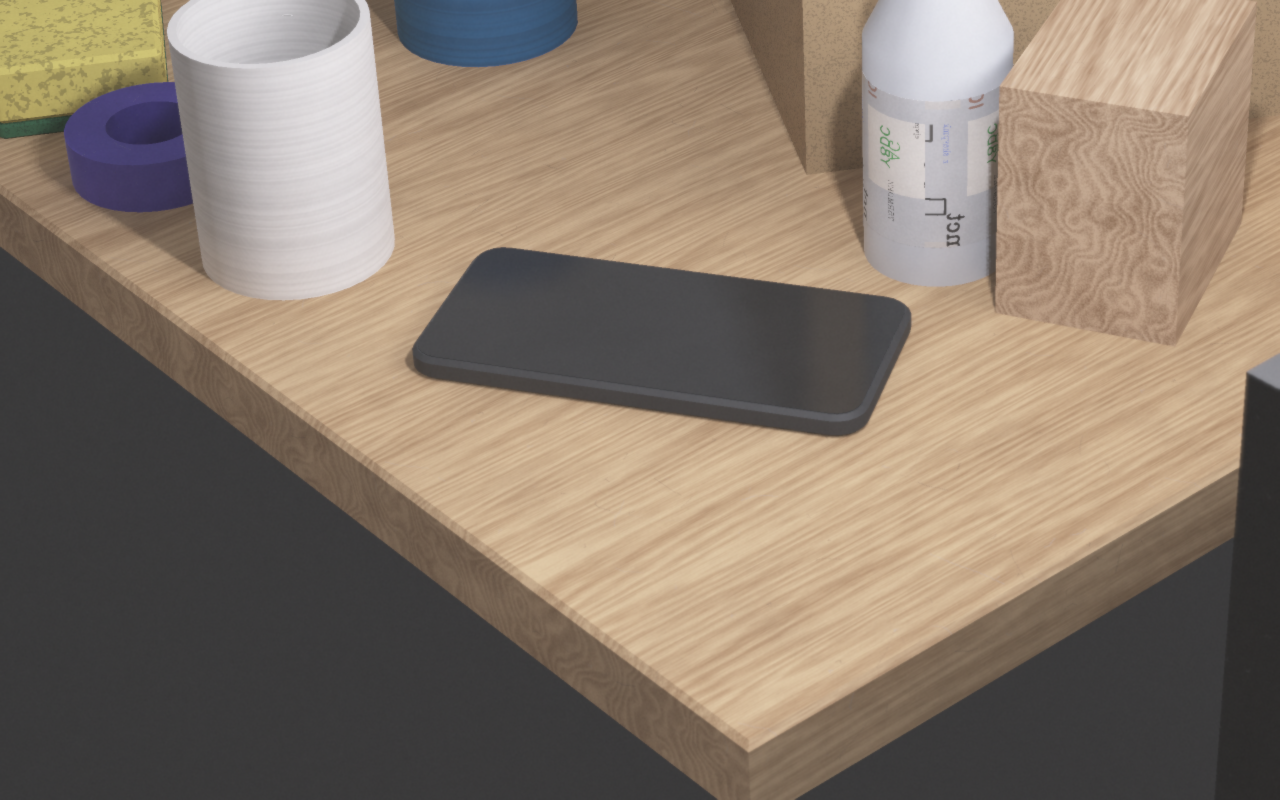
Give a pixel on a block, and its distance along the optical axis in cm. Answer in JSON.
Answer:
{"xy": [1123, 163], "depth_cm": 92.8}

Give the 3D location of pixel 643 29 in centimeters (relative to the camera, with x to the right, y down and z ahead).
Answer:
(0.1, -14.2, 115.8)

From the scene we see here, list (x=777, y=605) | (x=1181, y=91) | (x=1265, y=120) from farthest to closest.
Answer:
(x=1265, y=120)
(x=1181, y=91)
(x=777, y=605)

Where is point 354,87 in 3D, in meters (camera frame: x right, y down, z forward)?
(-0.093, -0.102, 0.979)

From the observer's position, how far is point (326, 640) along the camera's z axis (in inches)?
88.46

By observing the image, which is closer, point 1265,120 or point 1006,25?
point 1006,25

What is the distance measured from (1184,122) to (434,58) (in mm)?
338

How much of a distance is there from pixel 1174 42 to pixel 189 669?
140.7cm

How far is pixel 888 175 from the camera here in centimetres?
97.7

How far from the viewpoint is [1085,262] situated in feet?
3.13

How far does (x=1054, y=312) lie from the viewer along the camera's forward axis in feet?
3.18

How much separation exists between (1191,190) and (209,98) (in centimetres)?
31.3

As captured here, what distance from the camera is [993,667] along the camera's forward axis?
2.836 feet

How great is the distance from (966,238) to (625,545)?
17.8 cm

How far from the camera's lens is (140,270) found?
3.370ft

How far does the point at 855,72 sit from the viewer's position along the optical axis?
1.04m

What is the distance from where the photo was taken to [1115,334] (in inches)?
37.91

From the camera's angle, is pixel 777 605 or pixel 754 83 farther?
pixel 754 83
